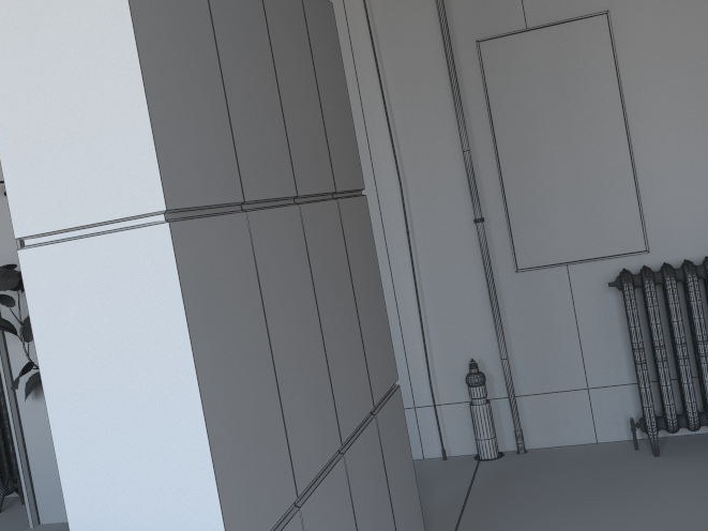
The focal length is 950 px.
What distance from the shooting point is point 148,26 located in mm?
2102

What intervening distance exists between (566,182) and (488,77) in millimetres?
729

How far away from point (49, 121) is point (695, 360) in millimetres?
4195

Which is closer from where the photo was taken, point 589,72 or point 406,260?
point 589,72

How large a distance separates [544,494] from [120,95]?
3.42 m

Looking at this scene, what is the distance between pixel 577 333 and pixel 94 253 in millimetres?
3845

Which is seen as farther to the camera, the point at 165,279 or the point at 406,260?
the point at 406,260

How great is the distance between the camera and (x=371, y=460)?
3.41 metres

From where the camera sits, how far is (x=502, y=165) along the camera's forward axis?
5.44 m

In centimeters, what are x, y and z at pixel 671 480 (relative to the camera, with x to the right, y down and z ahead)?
(151, 102, 468)

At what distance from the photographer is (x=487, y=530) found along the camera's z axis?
4393 mm

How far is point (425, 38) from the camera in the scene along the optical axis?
5476mm

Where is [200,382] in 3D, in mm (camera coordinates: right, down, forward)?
(-339, 260, 2088)

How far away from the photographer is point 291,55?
3230 mm

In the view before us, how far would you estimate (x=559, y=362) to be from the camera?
549 centimetres

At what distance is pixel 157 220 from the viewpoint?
6.80ft

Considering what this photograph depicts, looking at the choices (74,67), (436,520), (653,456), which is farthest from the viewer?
(653,456)

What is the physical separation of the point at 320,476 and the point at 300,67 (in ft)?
4.61

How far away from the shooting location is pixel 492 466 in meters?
5.36

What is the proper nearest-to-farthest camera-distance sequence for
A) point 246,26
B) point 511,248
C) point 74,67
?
point 74,67 → point 246,26 → point 511,248

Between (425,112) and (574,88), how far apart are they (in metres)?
0.83

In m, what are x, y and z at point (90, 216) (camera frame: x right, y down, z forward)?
(-0.59, -0.11, 2.09)

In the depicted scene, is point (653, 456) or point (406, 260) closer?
point (653, 456)
